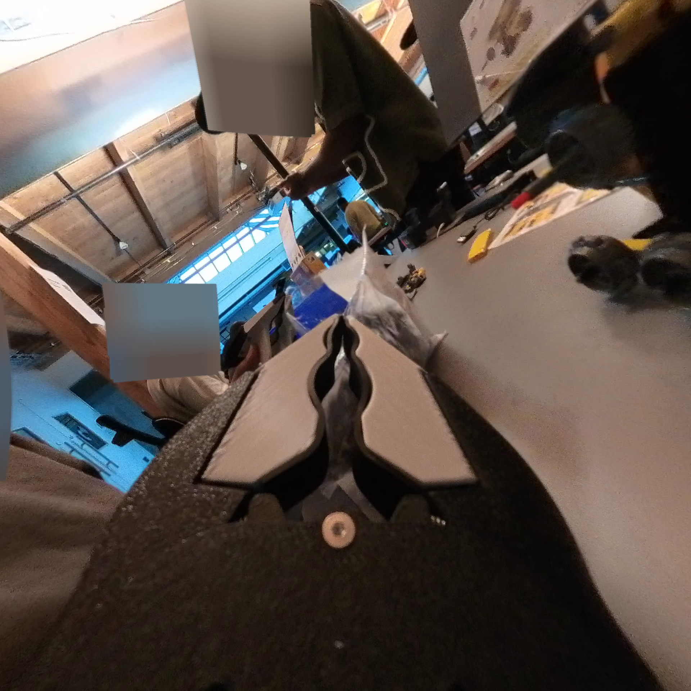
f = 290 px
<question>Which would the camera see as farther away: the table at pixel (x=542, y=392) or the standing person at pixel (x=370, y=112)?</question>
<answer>The standing person.</answer>
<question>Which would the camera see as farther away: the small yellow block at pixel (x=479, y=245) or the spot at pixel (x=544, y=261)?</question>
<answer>The small yellow block at pixel (x=479, y=245).</answer>
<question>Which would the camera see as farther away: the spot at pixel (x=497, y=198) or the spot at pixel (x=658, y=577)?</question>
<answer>The spot at pixel (x=497, y=198).</answer>
